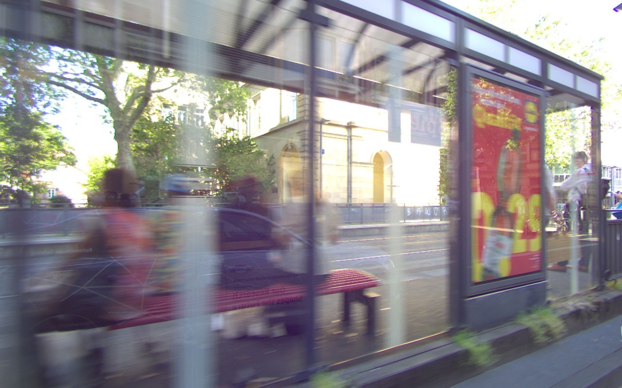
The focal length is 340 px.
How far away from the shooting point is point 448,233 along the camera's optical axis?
9.12 feet

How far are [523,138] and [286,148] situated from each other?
2078 centimetres

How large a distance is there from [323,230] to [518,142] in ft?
7.19

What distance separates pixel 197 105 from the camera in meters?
1.70

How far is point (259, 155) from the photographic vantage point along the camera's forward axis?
24843mm

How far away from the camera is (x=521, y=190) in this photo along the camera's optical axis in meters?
3.24

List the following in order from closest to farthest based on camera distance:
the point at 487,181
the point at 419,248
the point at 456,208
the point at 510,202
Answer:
the point at 456,208, the point at 487,181, the point at 510,202, the point at 419,248

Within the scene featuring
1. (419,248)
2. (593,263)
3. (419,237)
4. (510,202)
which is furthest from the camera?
(419,237)

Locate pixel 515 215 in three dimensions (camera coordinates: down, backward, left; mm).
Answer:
(194, -3197, -1957)

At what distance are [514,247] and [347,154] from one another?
19.7 metres

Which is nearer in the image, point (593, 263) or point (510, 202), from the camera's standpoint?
point (510, 202)

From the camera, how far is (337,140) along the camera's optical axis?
73.7ft

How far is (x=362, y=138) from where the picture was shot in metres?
23.2

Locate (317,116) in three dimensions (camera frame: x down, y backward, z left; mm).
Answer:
(-465, -2087, -37)

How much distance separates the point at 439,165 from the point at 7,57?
2699 millimetres

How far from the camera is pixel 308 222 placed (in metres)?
2.02

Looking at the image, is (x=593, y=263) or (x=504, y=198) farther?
(x=593, y=263)

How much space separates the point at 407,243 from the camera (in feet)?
33.3

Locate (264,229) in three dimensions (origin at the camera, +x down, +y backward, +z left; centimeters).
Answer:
(23, -228, 31)

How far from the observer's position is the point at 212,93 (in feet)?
5.75

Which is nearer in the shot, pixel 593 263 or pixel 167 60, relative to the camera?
pixel 167 60

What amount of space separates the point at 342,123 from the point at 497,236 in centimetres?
2025

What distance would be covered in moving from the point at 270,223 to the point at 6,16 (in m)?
1.62
